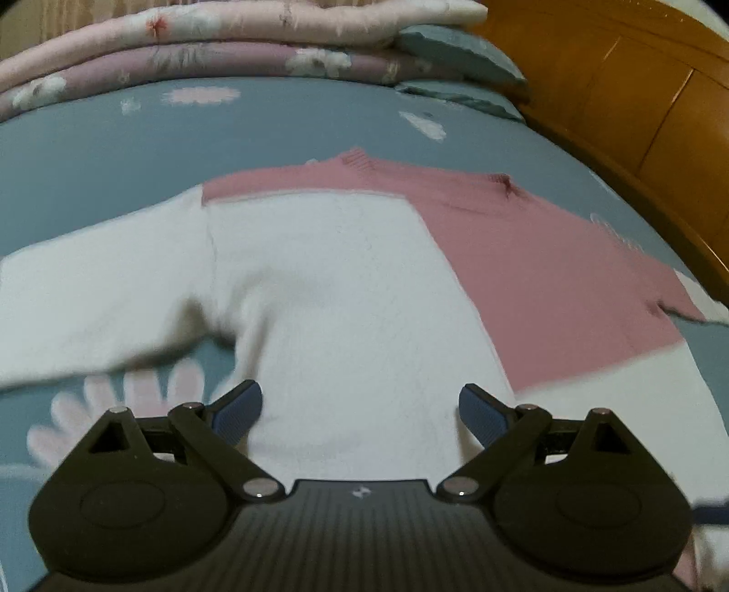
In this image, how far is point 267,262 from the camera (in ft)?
0.667

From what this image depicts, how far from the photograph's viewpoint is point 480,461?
0.223 feet

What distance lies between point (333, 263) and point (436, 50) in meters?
0.845

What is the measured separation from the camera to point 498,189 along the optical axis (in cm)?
37.0

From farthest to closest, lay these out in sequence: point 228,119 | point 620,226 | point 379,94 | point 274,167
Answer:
1. point 379,94
2. point 620,226
3. point 228,119
4. point 274,167

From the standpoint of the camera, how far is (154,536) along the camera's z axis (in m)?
0.040

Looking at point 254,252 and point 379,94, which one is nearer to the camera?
point 254,252

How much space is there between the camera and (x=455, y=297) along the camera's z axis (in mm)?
219

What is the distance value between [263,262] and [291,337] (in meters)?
0.059

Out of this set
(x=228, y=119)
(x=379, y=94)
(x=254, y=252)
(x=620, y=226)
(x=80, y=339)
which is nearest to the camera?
(x=80, y=339)

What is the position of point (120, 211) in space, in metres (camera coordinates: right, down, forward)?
(-0.195, -0.077, 0.217)

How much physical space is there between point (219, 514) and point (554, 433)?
8.5 centimetres

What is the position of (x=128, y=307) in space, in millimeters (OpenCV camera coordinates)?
(-131, 0, 159)

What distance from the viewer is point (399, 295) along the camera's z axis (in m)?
0.208

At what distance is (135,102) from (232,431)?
633 mm

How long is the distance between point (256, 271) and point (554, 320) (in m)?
0.212

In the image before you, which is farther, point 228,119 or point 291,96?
point 291,96

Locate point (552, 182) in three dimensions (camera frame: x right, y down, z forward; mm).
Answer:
(331, -215, 494)

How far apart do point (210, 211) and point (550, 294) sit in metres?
0.275

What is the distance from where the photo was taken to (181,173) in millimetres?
269

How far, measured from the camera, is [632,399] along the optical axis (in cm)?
18.9

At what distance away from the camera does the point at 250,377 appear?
0.148 m

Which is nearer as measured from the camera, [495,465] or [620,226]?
[495,465]
